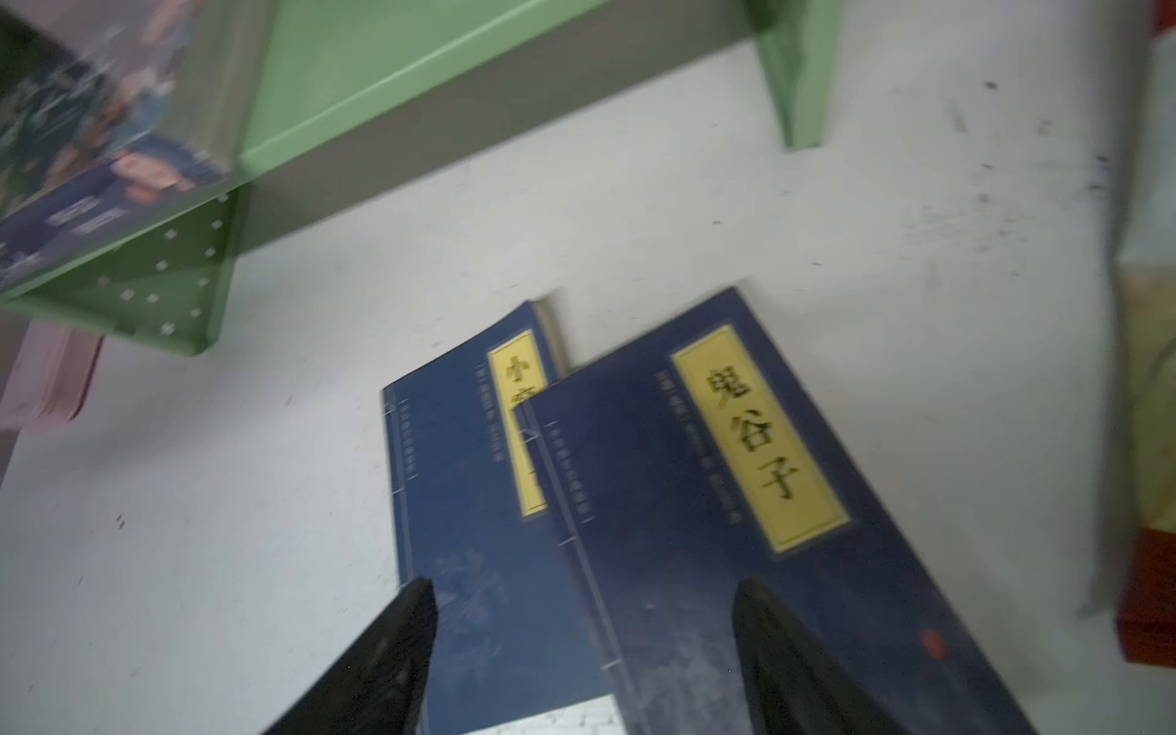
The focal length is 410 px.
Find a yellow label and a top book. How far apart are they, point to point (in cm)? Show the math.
Yellow label: pixel (786, 488), depth ≈ 17.4 cm
Top book: pixel (124, 103), depth ≈ 18.3 cm
Gap in the image plane ≈ 32.8 cm
Depth gap = 18.3 - 17.4 = 0.9 cm
Straight-line distance = sqrt(gap in the image plane^2 + depth gap^2) = sqrt(32.8^2 + 0.9^2) = 32.8 cm
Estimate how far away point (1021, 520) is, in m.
0.157
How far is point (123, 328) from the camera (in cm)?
31.9
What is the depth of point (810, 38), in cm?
16.7
